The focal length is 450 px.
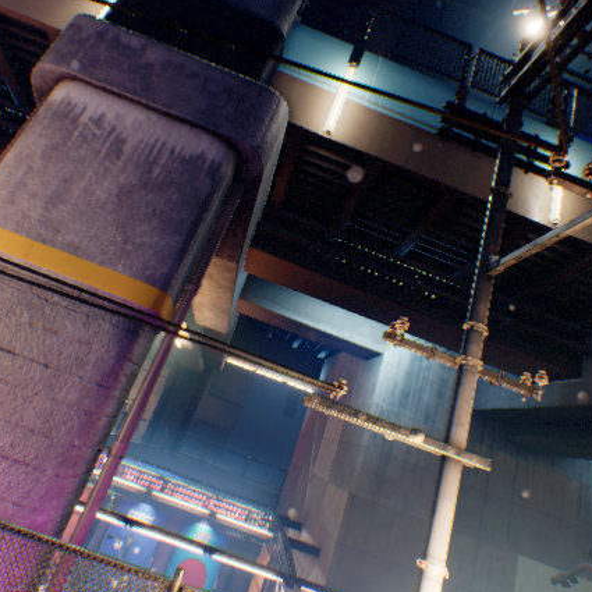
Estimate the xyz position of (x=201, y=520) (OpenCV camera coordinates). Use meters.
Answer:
(-5.11, 11.97, 25.55)

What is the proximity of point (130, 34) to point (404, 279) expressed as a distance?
8.25m

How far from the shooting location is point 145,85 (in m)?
7.38

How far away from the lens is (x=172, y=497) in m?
16.0

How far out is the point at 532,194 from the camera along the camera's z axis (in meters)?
9.23

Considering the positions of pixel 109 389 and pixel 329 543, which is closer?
pixel 109 389

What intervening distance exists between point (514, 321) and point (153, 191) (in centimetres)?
969

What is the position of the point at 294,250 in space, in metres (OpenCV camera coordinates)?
(-0.03, -1.26, 11.71)

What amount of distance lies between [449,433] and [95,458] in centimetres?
517

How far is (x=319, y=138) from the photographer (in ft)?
29.0

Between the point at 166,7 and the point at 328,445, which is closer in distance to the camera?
the point at 166,7

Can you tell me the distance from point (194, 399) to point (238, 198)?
3021 centimetres

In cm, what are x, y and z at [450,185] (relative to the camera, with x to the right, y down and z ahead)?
(318, -229, 893)

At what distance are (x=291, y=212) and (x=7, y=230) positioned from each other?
6.66m

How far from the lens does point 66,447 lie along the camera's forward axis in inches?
238

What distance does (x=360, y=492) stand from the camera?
15.7m

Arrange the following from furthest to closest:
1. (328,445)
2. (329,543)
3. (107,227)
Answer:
1. (328,445)
2. (329,543)
3. (107,227)

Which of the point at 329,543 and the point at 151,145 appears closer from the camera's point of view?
the point at 151,145

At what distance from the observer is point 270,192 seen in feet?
38.2

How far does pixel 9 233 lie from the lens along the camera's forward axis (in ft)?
21.3

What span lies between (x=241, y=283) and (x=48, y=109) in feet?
28.4

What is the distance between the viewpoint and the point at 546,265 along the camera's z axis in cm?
1076

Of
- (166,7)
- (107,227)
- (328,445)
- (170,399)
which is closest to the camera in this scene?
(107,227)
